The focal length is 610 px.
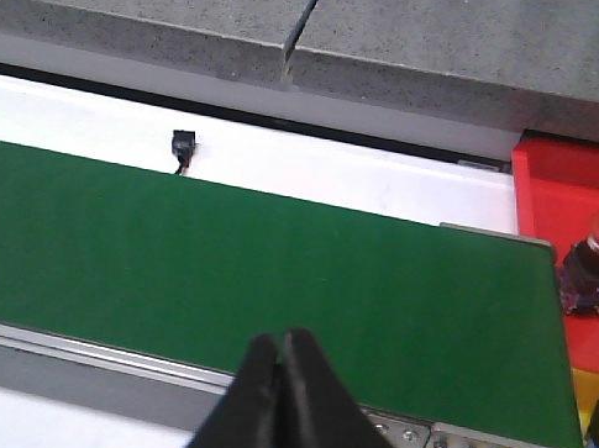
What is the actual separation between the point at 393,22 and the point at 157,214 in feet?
1.056

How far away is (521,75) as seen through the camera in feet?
1.749

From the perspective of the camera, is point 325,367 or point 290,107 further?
point 290,107

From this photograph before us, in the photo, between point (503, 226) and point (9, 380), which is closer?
point (9, 380)

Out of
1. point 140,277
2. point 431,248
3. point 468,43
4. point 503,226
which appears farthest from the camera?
point 468,43

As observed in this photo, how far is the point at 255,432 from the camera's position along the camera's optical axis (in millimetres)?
80

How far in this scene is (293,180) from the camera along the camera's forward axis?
1.807 feet

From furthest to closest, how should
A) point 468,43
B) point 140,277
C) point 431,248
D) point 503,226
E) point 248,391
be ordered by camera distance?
point 468,43, point 503,226, point 431,248, point 140,277, point 248,391

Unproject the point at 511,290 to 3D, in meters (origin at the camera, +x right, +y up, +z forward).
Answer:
(0.132, -0.042, 0.387)

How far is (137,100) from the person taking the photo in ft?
2.086

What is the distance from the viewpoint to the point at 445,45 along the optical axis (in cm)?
56.4

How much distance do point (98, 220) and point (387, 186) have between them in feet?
0.881

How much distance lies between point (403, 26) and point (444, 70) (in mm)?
84

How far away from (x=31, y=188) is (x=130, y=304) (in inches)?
4.98

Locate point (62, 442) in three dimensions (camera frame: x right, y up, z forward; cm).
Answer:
(-13.9, -12.8, 35.8)

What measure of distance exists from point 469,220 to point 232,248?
0.240m

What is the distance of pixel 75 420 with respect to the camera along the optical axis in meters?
0.368

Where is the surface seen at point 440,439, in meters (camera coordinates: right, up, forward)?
(0.072, -0.111, 0.318)

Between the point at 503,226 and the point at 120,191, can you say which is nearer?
the point at 120,191

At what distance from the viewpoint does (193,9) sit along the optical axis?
1.874 feet

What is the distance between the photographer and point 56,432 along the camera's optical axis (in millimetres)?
362

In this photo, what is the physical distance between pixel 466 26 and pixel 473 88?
0.103 metres

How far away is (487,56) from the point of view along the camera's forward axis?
0.555 meters
